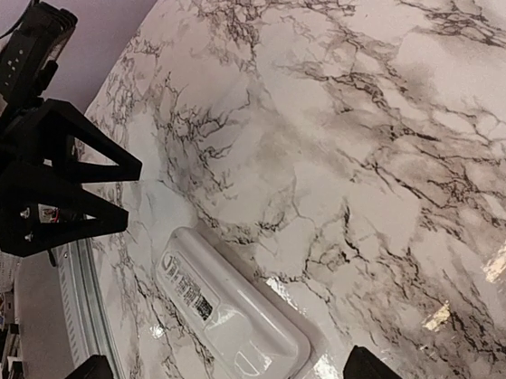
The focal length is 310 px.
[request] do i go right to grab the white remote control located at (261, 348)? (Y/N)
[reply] Y.
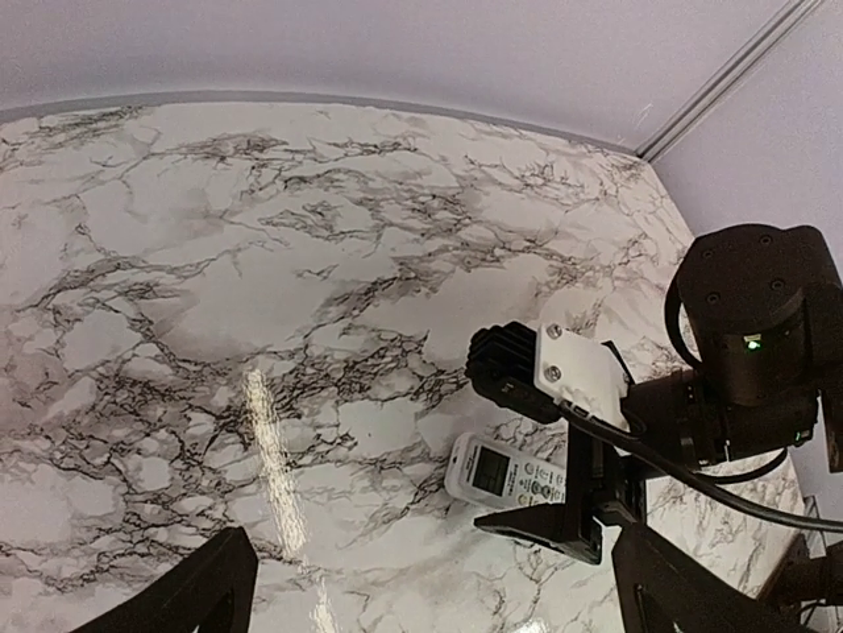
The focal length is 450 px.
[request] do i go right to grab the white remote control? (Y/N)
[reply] Y.
